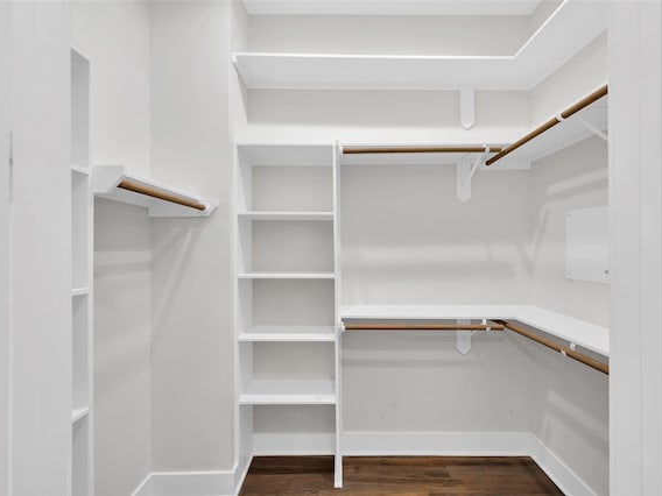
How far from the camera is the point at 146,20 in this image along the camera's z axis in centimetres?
185

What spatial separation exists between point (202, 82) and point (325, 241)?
3.31 feet

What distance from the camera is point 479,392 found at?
2.24 metres

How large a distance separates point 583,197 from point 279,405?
1.87m

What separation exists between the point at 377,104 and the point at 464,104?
49cm

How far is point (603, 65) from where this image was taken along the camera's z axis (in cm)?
162

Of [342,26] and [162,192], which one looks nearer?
[162,192]

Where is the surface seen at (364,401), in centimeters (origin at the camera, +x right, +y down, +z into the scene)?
(19, 88, 226)

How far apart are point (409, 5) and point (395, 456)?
249cm

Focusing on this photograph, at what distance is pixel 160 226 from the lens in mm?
1876

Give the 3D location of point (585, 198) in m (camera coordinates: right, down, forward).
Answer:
(1.12, -0.22, 1.71)

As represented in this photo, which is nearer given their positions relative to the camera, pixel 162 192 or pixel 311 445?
pixel 162 192

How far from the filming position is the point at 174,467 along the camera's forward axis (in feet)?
6.18

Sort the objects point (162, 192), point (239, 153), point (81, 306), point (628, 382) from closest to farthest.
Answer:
point (628, 382), point (81, 306), point (162, 192), point (239, 153)

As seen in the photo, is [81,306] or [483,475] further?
[483,475]

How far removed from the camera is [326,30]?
7.32ft

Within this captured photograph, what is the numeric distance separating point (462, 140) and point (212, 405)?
1908mm

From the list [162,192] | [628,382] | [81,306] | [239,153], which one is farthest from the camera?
[239,153]

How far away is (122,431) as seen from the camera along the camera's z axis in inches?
64.7

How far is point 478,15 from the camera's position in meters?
2.21

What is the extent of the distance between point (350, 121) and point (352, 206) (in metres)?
0.48

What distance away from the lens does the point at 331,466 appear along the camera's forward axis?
2.10 meters

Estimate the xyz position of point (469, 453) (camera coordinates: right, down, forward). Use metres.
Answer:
(0.78, 1.16, 2.21)
